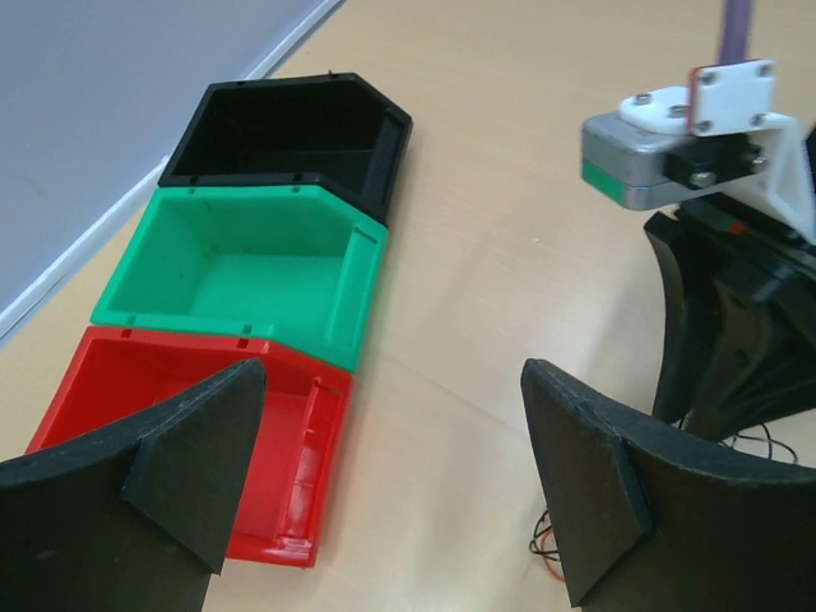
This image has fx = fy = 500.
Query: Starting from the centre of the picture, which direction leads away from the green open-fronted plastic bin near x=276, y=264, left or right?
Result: Right.
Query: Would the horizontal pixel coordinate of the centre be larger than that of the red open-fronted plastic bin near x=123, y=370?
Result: Yes.
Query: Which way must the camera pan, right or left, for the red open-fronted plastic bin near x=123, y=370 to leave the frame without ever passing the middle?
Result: Right.
